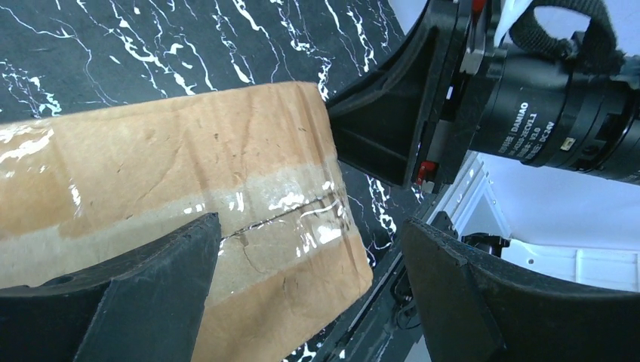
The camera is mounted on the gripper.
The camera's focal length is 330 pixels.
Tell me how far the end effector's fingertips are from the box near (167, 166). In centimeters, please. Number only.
6.6
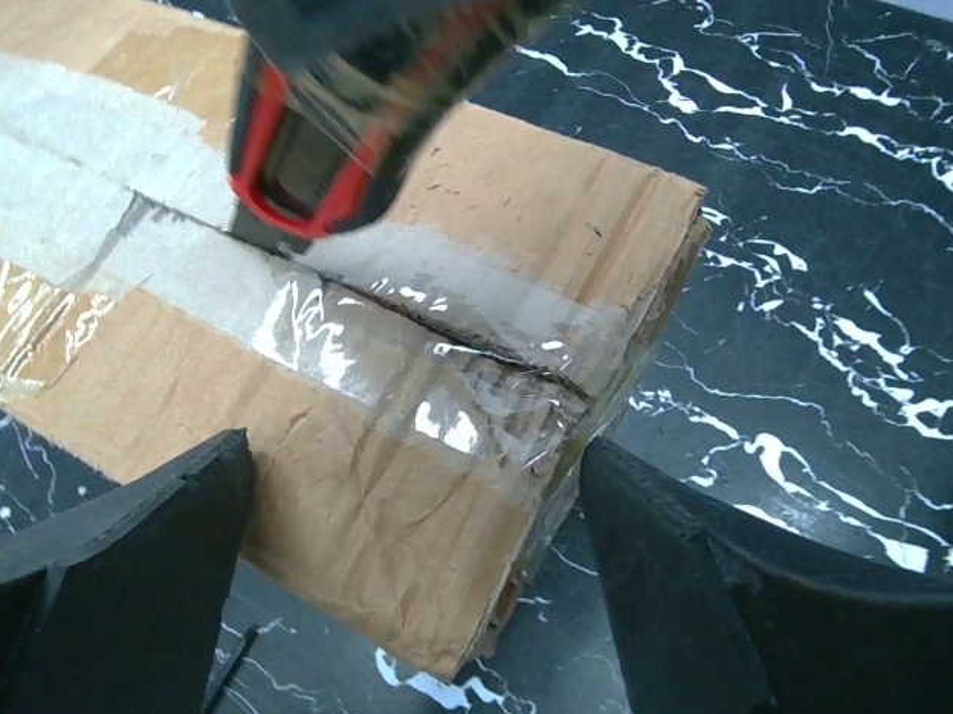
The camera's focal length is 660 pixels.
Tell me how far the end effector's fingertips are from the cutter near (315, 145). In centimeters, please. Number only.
6.9
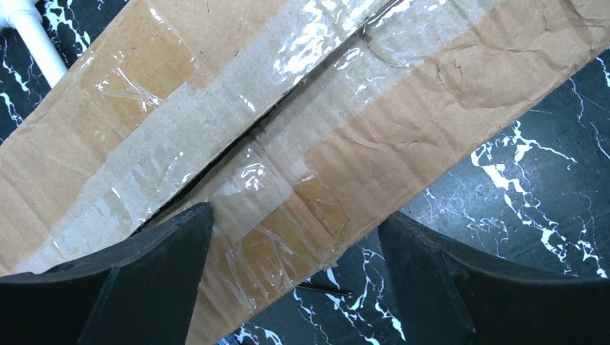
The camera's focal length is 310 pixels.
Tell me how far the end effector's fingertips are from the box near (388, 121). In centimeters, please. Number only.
6.3
